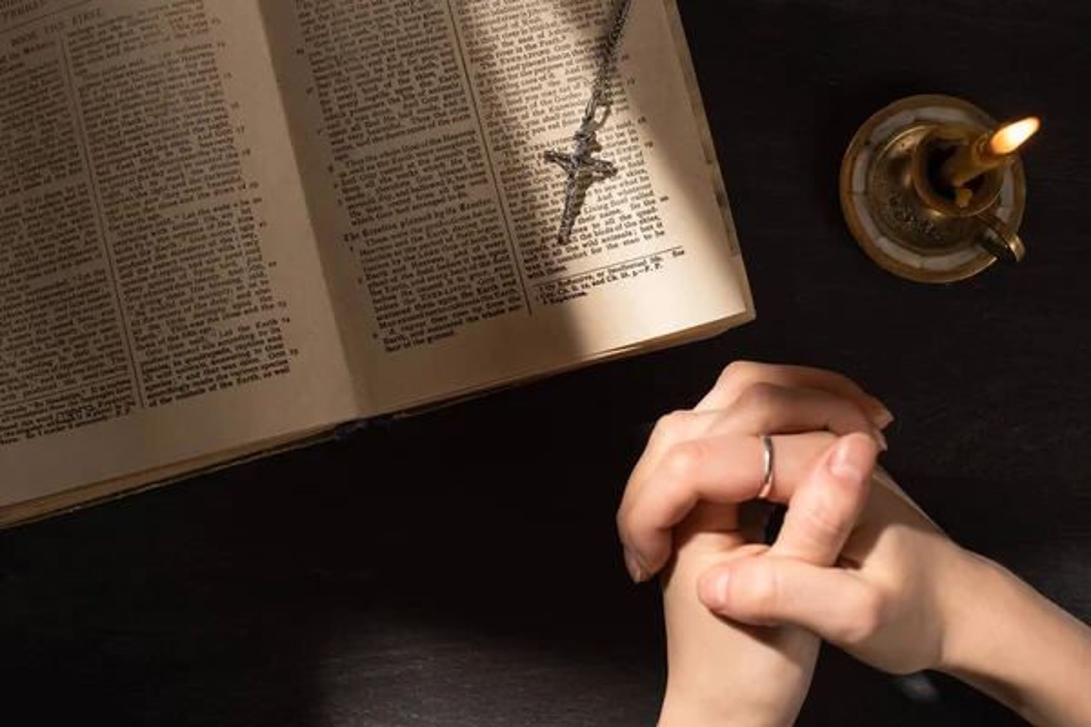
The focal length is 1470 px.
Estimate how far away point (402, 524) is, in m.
0.798
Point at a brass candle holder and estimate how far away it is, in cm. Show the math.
Pixel: (935, 189)
Edge pixels: (846, 157), (1020, 219)
Size in pixels = sqrt((1020 - 846)^2 + (219 - 157)^2) = 185 px
Physical size: about 9.8 cm
Distance from the camera = focal length * physical size / size in pixels = 1470 * 9.8 / 185 = 77.9 cm
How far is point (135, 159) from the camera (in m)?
0.748
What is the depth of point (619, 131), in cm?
75.2
